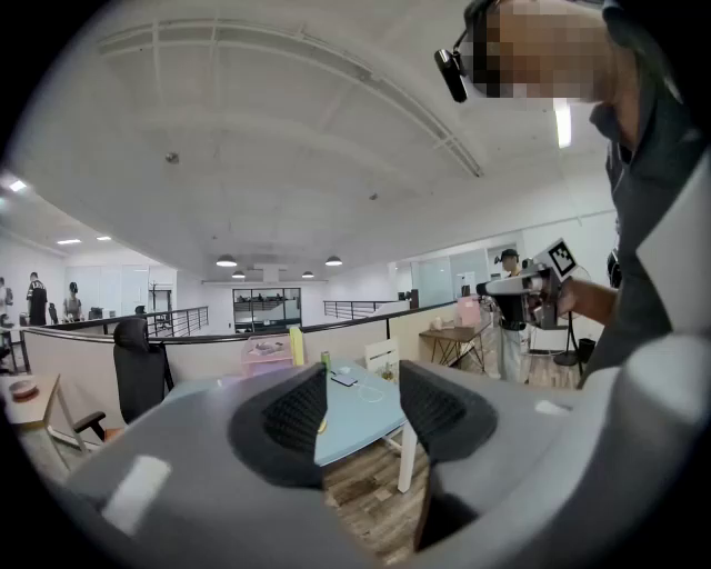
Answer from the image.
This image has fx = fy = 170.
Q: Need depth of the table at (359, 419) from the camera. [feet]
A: It's about 1.8 feet away.
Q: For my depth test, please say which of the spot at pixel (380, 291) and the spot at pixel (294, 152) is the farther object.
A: Farther: the spot at pixel (380, 291)
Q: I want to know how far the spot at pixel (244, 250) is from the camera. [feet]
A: Approximately 20.2 feet.
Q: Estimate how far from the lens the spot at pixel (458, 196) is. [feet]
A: It's roughly 9.9 feet from the lens.
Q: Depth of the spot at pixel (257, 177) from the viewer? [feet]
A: 9.0 feet, roughly.
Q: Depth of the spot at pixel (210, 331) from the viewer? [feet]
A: I'd say 18.5 feet.
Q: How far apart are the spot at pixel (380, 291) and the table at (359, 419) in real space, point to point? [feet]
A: Roughly 16.6 feet.
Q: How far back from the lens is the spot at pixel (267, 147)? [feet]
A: Roughly 7.0 feet.
